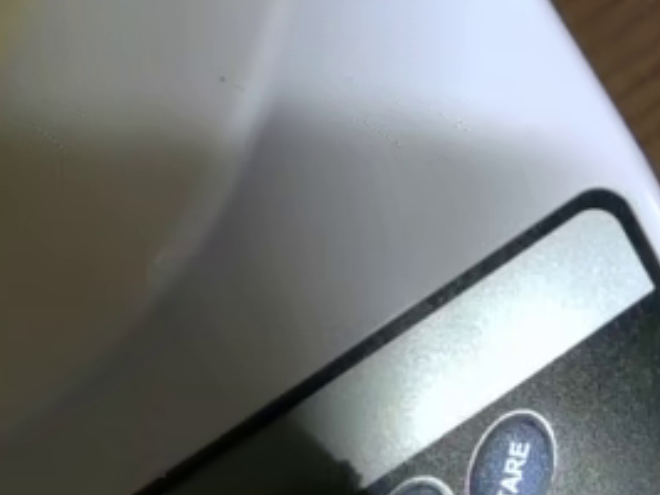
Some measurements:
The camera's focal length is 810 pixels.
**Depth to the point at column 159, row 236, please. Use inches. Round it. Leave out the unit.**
3

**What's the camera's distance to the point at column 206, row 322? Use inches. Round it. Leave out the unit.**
4

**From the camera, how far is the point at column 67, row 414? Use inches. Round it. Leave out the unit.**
3

